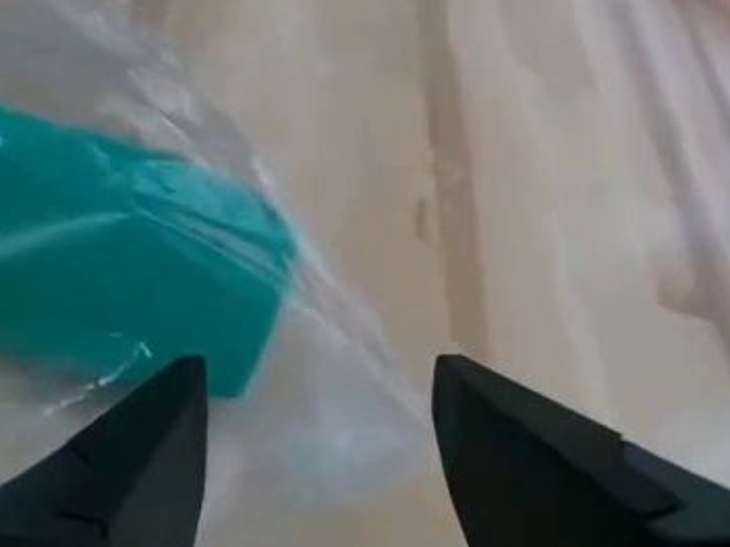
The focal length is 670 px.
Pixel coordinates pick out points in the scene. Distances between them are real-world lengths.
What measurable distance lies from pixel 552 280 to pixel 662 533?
17.4cm

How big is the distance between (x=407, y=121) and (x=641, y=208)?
10.2 centimetres

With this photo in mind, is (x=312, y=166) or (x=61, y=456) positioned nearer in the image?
(x=61, y=456)

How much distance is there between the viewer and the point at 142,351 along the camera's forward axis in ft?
0.442

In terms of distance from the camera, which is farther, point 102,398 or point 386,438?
point 386,438

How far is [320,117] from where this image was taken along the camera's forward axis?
215mm

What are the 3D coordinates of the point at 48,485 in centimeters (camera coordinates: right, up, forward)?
(-3.0, -2.1, 6.1)

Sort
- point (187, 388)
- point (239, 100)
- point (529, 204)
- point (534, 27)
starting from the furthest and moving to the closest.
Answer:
point (534, 27), point (529, 204), point (239, 100), point (187, 388)

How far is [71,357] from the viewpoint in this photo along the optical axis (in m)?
0.131

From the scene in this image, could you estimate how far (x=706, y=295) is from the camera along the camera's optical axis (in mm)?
268

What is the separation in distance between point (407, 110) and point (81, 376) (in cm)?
14.8

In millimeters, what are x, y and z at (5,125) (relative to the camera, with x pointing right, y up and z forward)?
(-73, 30, 127)

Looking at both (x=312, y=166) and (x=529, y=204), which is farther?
(x=529, y=204)

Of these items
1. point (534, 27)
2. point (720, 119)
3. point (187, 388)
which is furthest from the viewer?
point (720, 119)

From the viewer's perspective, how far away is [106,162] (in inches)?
5.19

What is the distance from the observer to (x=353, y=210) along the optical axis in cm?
20.3

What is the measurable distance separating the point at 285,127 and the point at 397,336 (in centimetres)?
7.2

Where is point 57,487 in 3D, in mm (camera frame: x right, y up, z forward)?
(-29, -21, 61)

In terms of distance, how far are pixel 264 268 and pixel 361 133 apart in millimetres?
92

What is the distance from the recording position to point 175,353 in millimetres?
137

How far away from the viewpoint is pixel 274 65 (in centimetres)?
21.7

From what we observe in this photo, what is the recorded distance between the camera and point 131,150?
0.137 m

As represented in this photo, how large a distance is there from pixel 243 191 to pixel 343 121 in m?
0.083
